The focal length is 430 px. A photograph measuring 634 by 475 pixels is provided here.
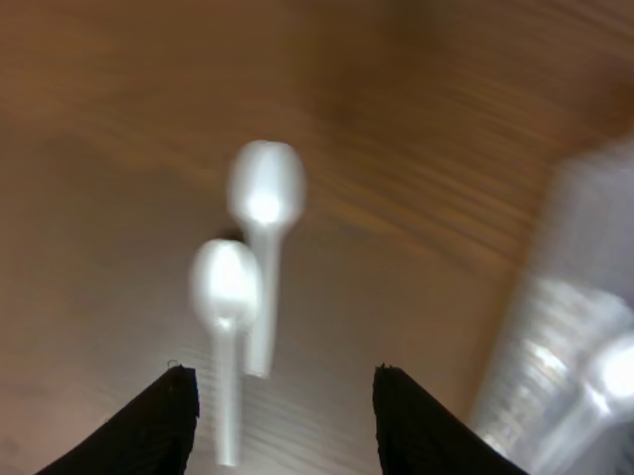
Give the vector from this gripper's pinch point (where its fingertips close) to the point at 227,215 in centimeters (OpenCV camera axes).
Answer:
(-5.6, -5.0, 21.1)

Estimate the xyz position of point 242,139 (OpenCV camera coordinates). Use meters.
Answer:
(-0.054, -0.070, 0.305)

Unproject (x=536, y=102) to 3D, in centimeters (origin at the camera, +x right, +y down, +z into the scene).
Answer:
(15.8, -9.8, 32.2)

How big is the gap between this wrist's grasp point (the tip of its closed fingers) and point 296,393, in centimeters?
23.4

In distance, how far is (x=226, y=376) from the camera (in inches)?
12.16

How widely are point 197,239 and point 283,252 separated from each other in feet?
0.206

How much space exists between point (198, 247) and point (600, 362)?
30.5cm

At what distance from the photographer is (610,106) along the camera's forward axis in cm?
32.7

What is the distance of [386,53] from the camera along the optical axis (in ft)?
1.022

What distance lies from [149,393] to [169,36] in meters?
0.291

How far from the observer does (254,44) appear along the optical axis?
0.303m

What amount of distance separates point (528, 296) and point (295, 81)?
0.758ft

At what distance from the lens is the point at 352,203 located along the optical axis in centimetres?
31.3

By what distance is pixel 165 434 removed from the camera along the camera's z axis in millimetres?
76

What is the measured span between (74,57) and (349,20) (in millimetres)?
199

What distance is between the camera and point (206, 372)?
0.308m

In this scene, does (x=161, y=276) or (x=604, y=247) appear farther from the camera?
(x=604, y=247)

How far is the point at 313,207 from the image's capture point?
1.018 ft

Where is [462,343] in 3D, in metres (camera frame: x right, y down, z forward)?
(0.106, 0.078, 0.323)

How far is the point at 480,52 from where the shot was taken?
0.317 metres

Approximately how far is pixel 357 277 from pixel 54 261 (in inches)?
8.68

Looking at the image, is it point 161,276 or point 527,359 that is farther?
point 527,359

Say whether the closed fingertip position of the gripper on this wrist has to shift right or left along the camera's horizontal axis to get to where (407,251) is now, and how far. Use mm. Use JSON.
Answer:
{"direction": "right", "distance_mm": 74}

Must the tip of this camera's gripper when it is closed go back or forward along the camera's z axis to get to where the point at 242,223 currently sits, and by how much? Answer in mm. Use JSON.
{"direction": "forward", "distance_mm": 212}

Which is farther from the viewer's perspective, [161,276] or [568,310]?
[568,310]
